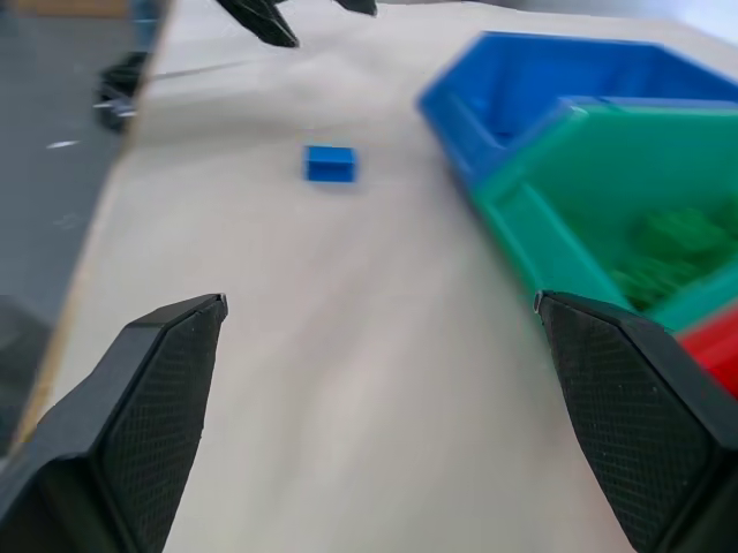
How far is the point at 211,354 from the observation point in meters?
0.089

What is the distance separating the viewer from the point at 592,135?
214 mm

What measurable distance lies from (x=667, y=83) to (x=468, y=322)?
23.9cm

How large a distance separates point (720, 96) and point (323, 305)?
0.267m

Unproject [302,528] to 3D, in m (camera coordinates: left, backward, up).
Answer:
(0.018, -0.139, -0.078)

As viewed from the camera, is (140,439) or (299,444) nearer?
(140,439)

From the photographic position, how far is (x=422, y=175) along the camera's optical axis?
30.0 centimetres

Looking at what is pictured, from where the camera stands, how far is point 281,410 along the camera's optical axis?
168mm

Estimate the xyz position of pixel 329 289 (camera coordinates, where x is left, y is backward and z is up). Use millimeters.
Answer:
(16, -216, -7)

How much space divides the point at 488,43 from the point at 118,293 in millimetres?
266

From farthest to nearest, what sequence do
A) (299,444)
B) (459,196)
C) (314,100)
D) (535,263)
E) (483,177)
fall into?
1. (314,100)
2. (459,196)
3. (483,177)
4. (535,263)
5. (299,444)

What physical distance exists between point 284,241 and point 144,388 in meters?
0.179

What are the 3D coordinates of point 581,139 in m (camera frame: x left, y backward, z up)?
(-0.104, -0.214, 0.064)

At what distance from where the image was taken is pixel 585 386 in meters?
0.082

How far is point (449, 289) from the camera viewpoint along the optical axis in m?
0.223

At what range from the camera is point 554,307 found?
9.4 cm

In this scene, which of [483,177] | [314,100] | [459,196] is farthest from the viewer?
[314,100]

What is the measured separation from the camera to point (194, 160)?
11.32 inches

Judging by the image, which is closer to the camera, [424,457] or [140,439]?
[140,439]

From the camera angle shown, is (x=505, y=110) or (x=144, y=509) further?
(x=505, y=110)

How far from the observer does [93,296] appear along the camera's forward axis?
199 mm

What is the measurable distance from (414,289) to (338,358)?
56 millimetres

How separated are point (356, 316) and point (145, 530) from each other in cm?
14.7
